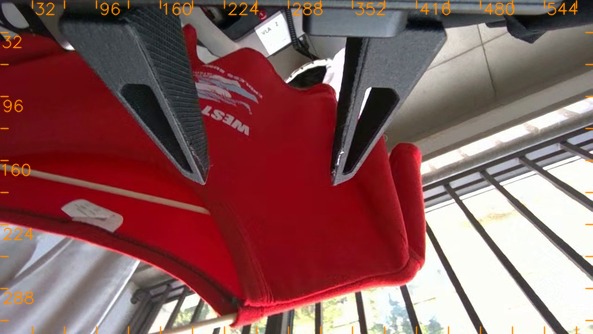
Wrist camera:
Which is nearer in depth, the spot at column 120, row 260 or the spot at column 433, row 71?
Looks like the spot at column 120, row 260.
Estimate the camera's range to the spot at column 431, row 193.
Its depth is about 115 cm.
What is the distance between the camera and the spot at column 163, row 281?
140 cm or so.
